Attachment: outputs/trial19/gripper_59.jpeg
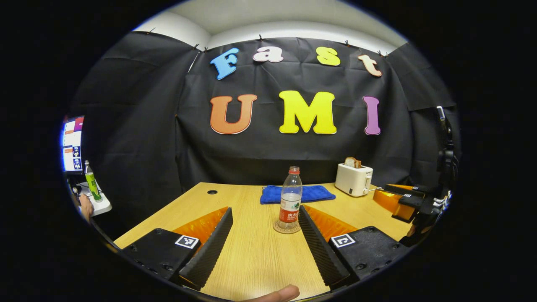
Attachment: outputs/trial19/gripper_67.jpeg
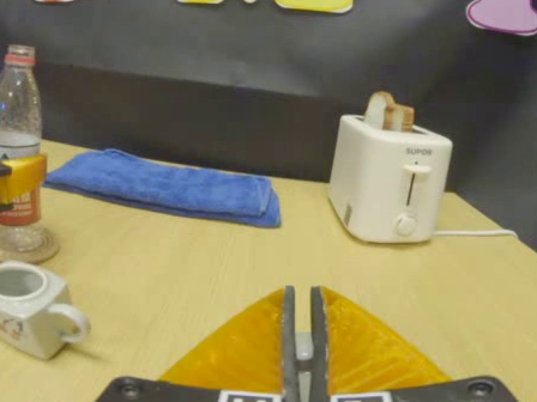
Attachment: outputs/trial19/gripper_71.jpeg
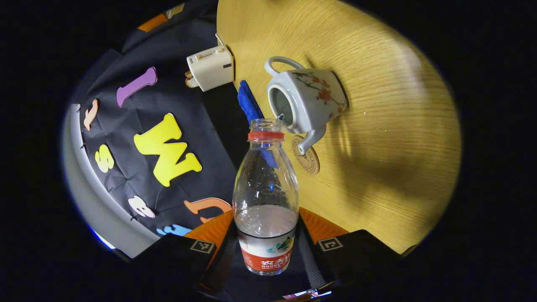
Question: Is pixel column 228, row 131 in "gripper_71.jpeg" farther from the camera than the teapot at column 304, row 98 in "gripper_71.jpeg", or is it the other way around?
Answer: It's pixel column 228, row 131 in "gripper_71.jpeg".

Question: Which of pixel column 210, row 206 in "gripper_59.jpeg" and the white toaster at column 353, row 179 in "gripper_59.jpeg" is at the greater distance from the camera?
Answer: Farther: the white toaster at column 353, row 179 in "gripper_59.jpeg"

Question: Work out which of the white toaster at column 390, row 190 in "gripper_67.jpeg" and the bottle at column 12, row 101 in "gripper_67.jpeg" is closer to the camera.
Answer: The bottle is the nearer one.

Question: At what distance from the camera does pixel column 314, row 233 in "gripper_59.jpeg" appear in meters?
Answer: About 0.088 meters.

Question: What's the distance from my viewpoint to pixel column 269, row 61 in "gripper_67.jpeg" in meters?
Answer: Roughly 0.658 meters.

